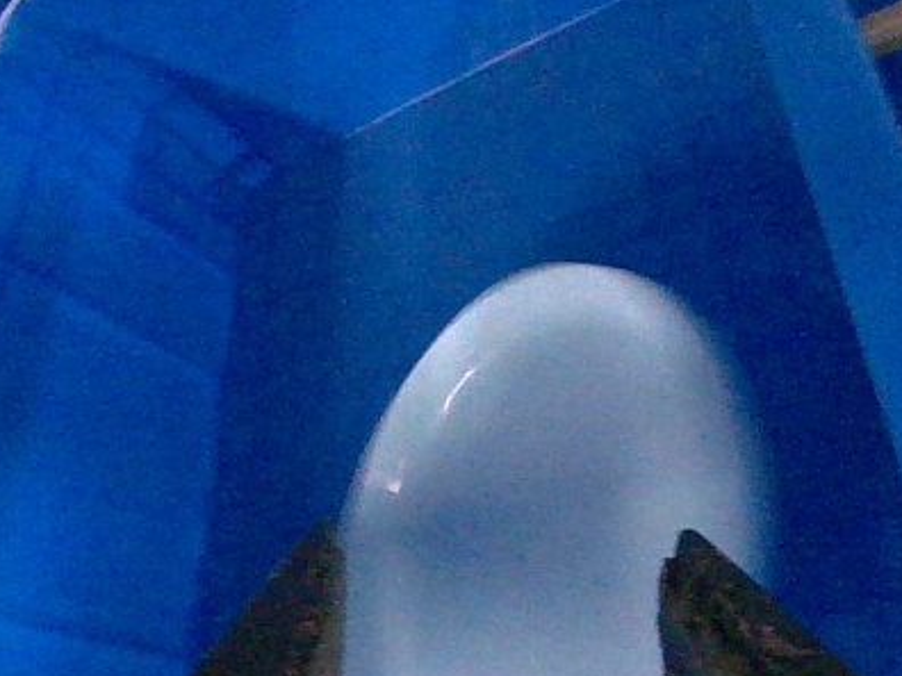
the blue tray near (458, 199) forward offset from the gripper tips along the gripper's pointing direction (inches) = 13.3
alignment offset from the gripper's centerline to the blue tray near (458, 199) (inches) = right 0.2; down 3.5
